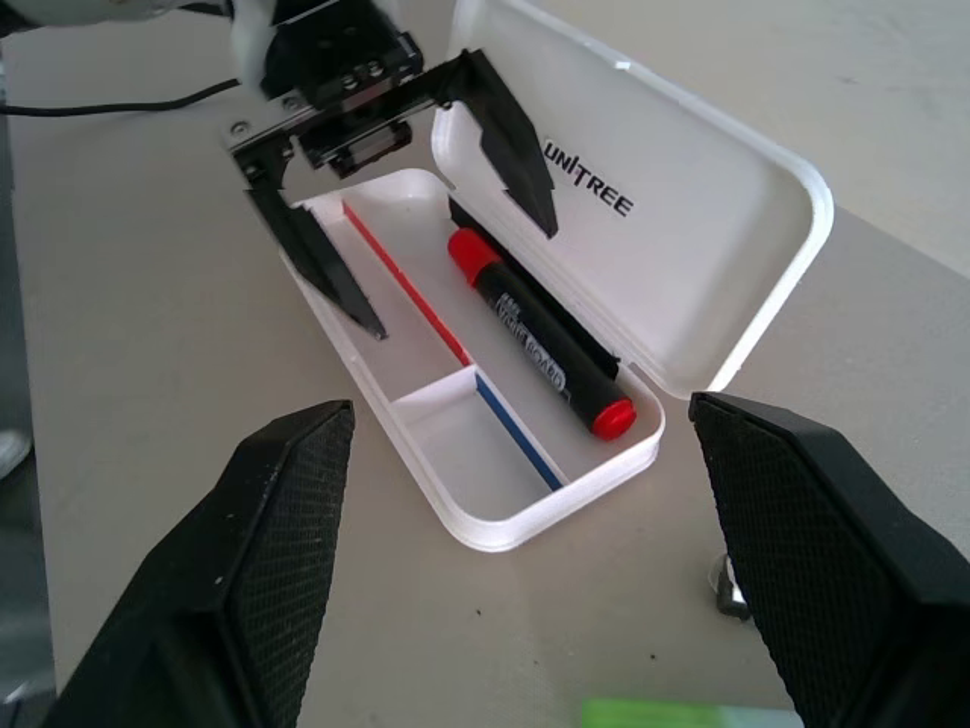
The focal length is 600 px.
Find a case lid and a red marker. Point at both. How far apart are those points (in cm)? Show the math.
Case lid: pixel (694, 223), depth ≈ 19.8 cm
Red marker: pixel (581, 382), depth ≈ 22.5 cm
Difference across the image ≈ 6.3 cm
Depth difference = 22.5 - 19.8 = 2.7 cm
Total distance = √(difference across the image² + depth difference²) = √(6.3² + 2.7²) = 6.9 cm
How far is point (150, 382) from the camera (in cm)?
25.1
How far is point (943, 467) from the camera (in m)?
0.215
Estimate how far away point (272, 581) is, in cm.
6.6
